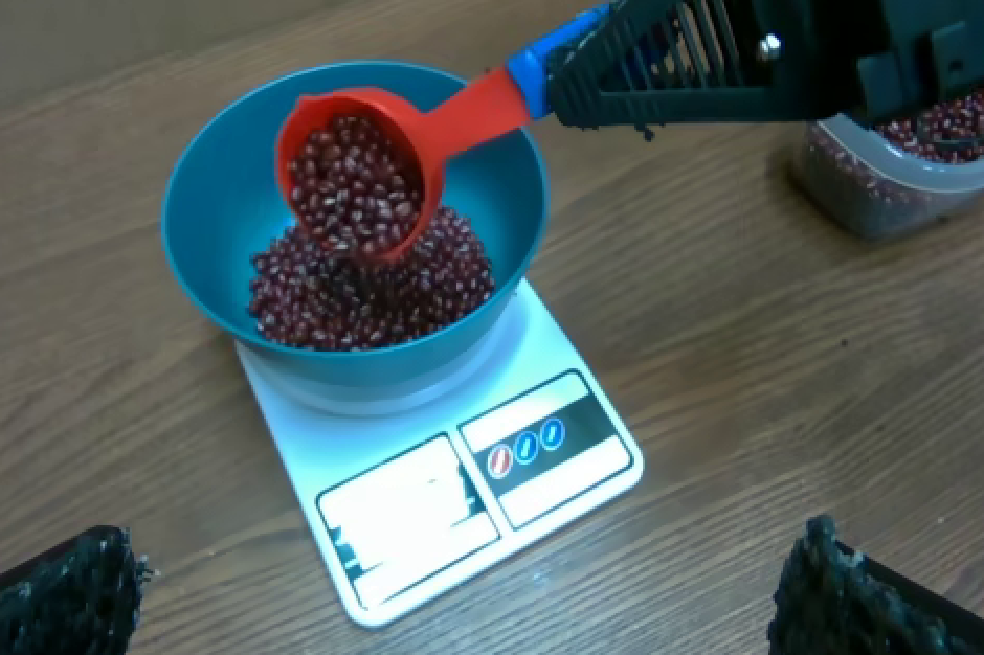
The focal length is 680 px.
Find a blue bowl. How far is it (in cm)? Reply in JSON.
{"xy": [227, 214], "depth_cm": 33.3}
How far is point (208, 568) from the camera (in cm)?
31.3
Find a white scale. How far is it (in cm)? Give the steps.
Location: (451, 463)
Opposite edges: (296, 490), (582, 362)
Apparent span = sqrt((582 - 296)^2 + (490 - 362)^2) = 313 px
Physical span ≈ 15.1 cm
Depth = focal length * physical span / apparent span = 680 * 15.1 / 313 = 32.8 cm
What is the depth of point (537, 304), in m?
0.36
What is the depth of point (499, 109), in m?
0.23
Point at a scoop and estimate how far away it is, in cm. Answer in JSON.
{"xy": [497, 105], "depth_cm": 22.7}
